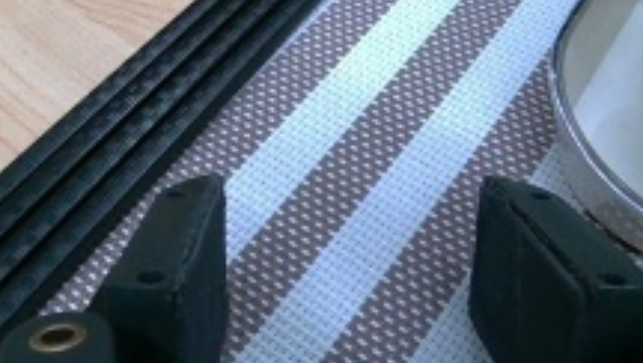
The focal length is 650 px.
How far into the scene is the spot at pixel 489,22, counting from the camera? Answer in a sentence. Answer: That's 14.6 cm.
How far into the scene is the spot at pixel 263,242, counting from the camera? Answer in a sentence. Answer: That's 11.5 cm.
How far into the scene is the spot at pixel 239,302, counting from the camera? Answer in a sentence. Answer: That's 10.9 cm.
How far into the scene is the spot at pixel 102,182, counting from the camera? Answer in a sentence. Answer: That's 11.7 cm.
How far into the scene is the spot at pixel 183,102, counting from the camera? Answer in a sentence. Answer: That's 12.8 cm.
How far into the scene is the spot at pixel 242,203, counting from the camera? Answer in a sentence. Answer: That's 11.9 cm.
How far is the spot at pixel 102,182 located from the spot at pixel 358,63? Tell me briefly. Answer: Looks like 5.8 cm.
